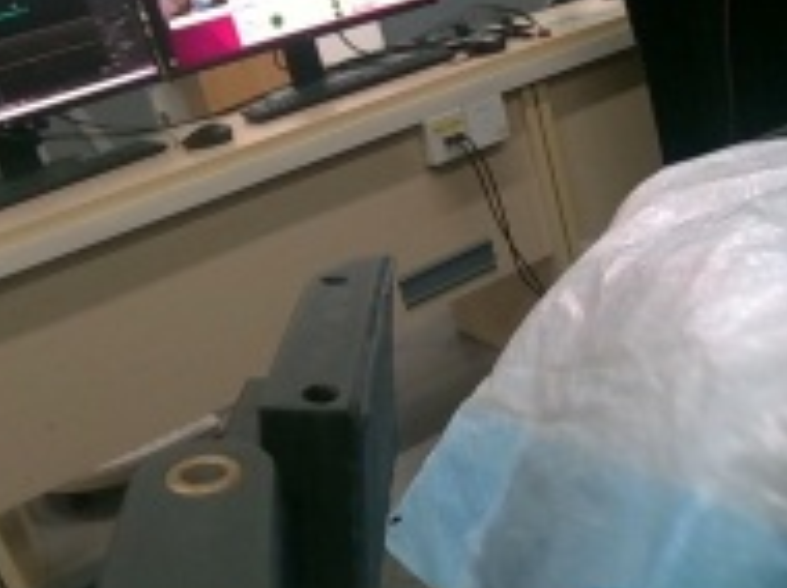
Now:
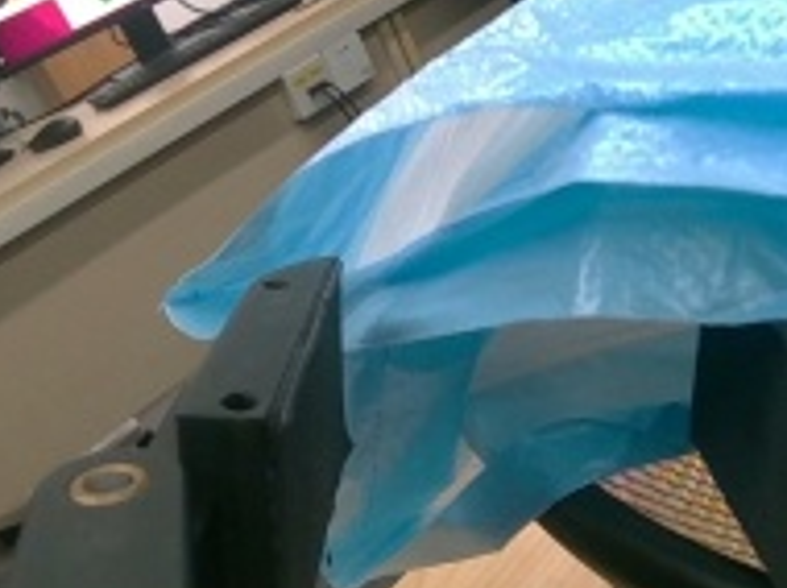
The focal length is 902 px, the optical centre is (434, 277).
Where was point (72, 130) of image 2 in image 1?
[224, 135]
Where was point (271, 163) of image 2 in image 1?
[396, 200]
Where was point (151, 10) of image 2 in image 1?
[313, 41]
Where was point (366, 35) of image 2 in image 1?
[508, 98]
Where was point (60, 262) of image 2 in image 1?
[188, 252]
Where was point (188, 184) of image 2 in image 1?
[317, 204]
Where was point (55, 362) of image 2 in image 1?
[164, 342]
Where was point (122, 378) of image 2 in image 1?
[219, 371]
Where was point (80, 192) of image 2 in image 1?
[221, 192]
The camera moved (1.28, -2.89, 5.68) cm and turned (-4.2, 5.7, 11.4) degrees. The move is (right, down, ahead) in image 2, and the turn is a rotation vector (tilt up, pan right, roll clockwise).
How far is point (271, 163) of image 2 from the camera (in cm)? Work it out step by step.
In image 1: (396, 200)
Lens distortion: small
With the camera's turn undone = (396, 200) rotated by (4.2, -5.7, -11.4) degrees = (284, 150)
Shift in x = 284 - 271 = 13 px
Pixels from centre = 284 - 434 = -150 px
Depth = (focal length × move right - pixels from centre × move ahead) / shift = (902 × 1.28 - (-150) × 5.68) / 13 = (1154.56 - (-852)) / 13 = 2006.56 / 13 = 154.4 cm
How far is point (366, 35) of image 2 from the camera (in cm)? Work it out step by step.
In image 1: (508, 98)
Lens distortion: small
With the camera's turn undone = (508, 98) rotated by (4.2, -5.7, -11.4) degrees = (375, 26)
Shift in x = 375 - 366 = 9 px, too small to triangulate
Estimated depth ≈ 160.1 cm
